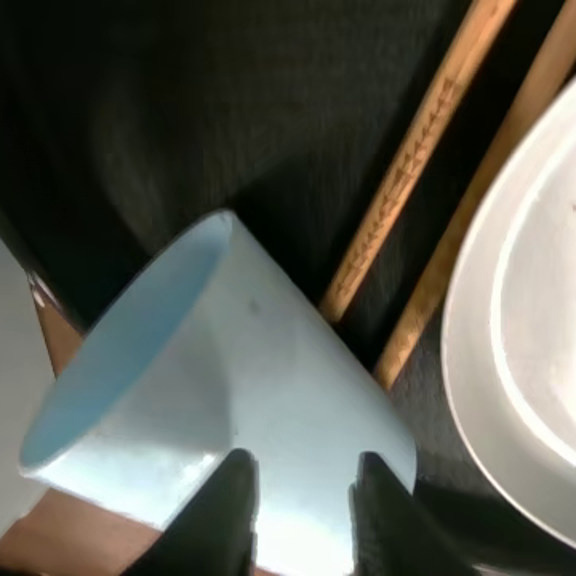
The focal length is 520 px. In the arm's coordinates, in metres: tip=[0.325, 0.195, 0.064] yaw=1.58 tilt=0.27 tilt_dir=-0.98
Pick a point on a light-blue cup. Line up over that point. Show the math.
Light-blue cup: at (212, 370)
Going straight down, the gripper lands at: (325, 386)
Error right in the picture ~ -0.019 m
Error up in the picture ~ 0.014 m
Picture right, in the arm's axes = (cos(yaw), sin(yaw)) = (cos(1.58), sin(1.58)) = (-0.009, 1.000)
Picture up, in the arm's axes = (-sin(yaw), cos(yaw)) = (-1.000, -0.009)
Move = error right * picture right + error up * picture up = -0.019 * (-0.009, 1.000) + 0.014 * (-1.000, -0.009) = (-0.014, -0.019) m
Goal = tip + move = (0.325, 0.195) + (-0.014, -0.019) = (0.311, 0.176) m
Length of the move = sqrt((-0.014)**2 + (-0.019)**2) = 0.024 m
Lined up before the move (within 0.02 m)? 0.024 >= 0.02, so no
